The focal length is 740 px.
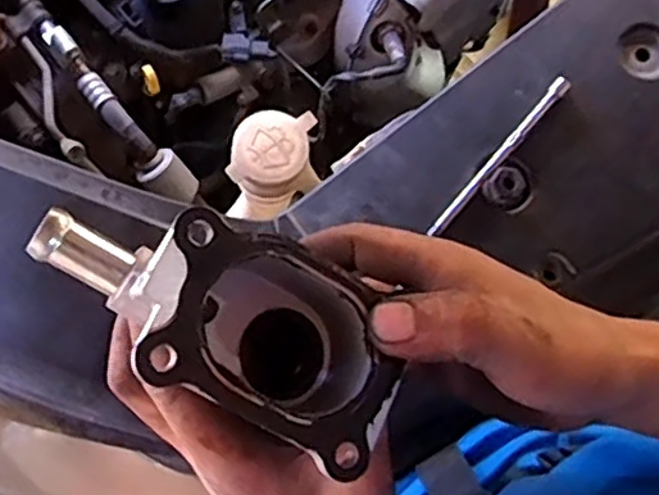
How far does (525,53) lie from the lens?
22.18 inches

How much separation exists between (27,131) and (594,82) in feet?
1.712

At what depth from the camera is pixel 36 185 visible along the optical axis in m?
0.471

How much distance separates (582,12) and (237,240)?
43.5 centimetres

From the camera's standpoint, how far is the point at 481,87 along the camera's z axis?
21.93 inches

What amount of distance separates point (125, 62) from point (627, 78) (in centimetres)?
48.4

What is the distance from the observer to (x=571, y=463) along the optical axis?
38.2 centimetres

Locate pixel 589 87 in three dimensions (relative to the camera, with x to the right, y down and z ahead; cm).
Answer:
(18.8, -11.8, 56.1)

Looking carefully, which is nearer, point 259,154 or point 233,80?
point 259,154

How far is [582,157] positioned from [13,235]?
39.9 centimetres

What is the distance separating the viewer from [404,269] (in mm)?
307

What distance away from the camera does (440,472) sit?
48.6 centimetres

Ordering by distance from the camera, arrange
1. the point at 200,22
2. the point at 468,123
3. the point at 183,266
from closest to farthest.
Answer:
the point at 183,266, the point at 468,123, the point at 200,22

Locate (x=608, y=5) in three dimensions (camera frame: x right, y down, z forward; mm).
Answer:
(208, -184, 579)

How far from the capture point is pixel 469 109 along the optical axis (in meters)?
0.551

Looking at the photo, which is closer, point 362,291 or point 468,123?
point 362,291

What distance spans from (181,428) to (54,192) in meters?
0.264

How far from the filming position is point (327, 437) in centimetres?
24.8

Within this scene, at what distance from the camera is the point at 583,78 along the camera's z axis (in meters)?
0.562

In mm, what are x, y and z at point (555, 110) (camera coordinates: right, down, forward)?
(161, -99, 551)

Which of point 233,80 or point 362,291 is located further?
point 233,80

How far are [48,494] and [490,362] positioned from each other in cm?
43.3

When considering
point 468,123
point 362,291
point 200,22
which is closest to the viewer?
point 362,291
